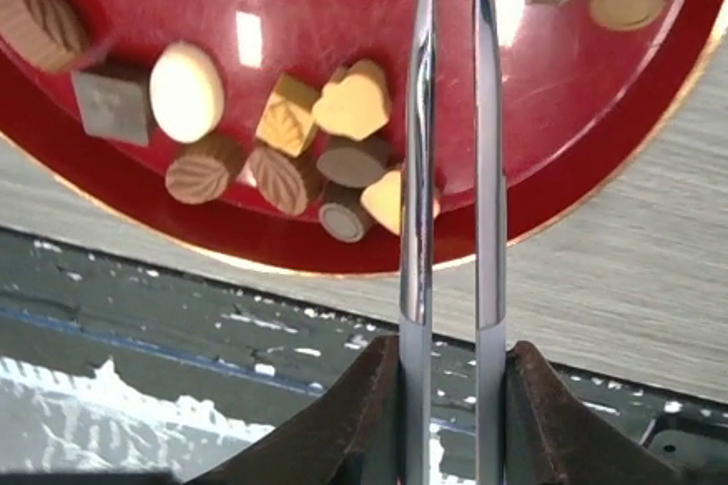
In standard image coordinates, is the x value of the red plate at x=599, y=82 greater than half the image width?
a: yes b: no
a
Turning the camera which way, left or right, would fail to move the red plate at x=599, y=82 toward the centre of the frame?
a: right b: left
b
